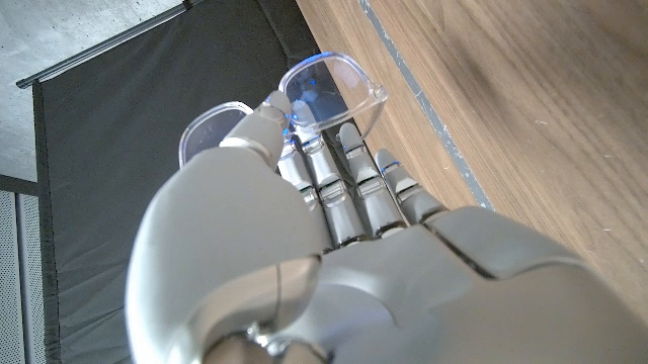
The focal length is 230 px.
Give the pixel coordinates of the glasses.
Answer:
[309, 96]

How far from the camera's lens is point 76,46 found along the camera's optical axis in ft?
2.364

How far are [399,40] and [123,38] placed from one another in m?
0.897

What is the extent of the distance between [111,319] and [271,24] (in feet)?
2.628

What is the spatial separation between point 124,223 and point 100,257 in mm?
82

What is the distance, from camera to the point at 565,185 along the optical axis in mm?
181

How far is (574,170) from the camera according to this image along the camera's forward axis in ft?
0.559

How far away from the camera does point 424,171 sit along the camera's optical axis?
0.369 meters

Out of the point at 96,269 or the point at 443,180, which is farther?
the point at 96,269

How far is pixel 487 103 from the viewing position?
0.218 metres

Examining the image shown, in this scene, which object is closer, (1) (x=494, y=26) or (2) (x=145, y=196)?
(1) (x=494, y=26)

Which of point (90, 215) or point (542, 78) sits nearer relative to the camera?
point (542, 78)

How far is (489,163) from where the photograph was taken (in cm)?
24.2

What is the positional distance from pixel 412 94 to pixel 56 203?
872 millimetres

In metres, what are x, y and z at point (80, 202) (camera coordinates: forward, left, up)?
(0.577, 0.611, -0.034)

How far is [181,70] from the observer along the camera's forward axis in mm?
662

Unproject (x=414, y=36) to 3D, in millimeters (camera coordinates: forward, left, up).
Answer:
(277, -117, 171)

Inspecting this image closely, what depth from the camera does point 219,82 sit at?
0.636m
